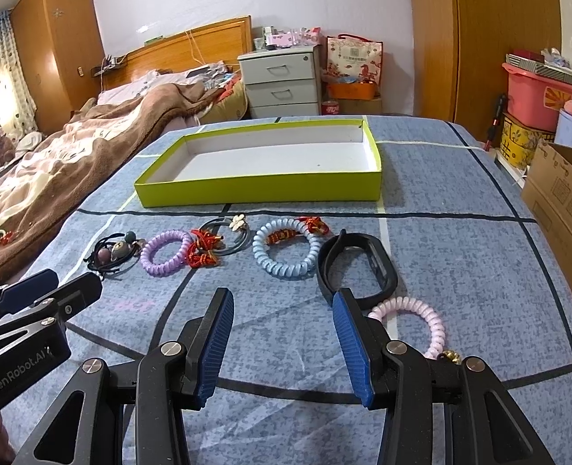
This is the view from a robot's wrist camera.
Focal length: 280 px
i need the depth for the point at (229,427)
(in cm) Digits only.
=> 12.1
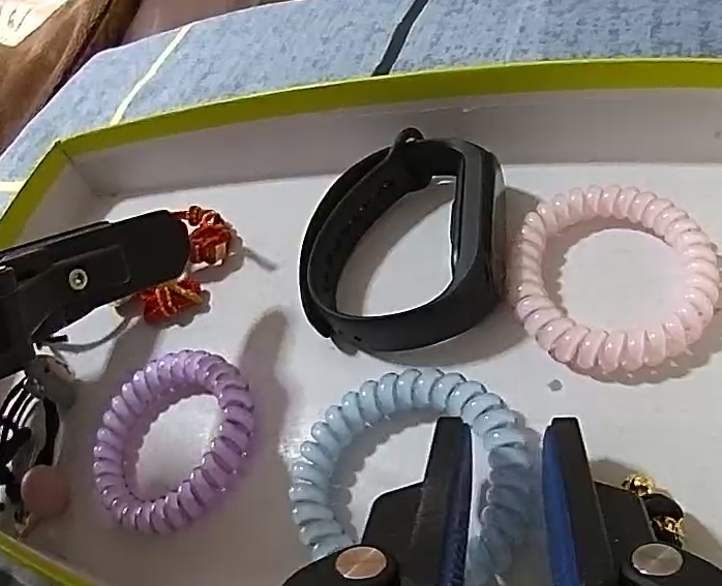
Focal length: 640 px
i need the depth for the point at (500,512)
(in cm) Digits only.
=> 11.9
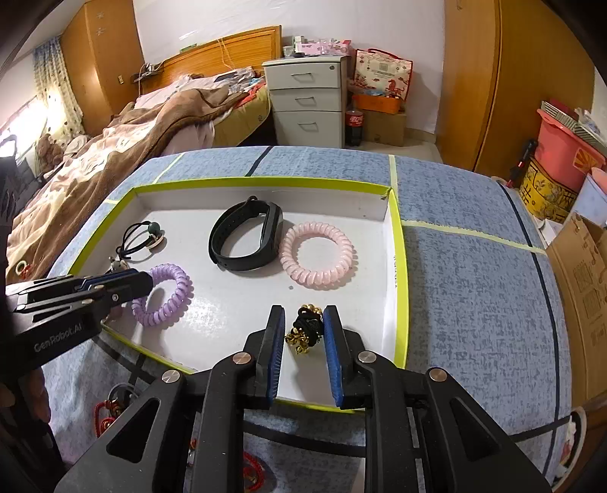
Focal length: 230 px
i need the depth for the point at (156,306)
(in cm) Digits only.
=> 14.7
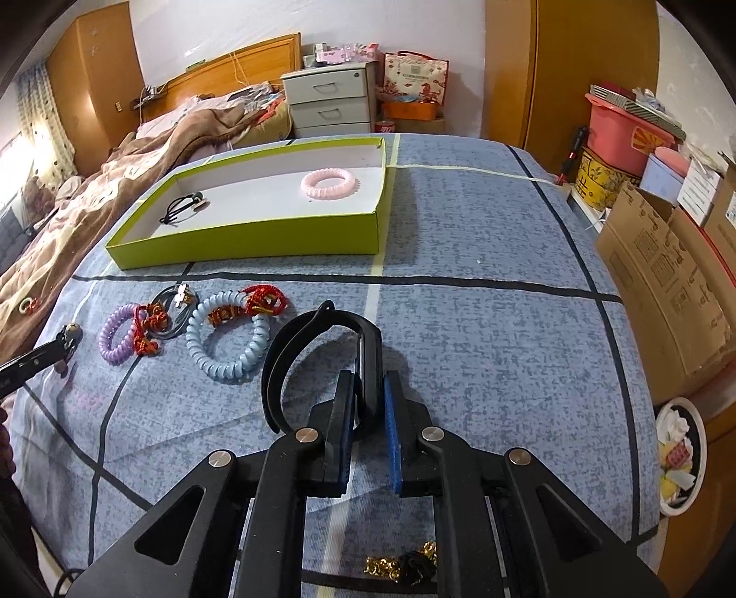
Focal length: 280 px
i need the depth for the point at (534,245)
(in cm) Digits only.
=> 18.1
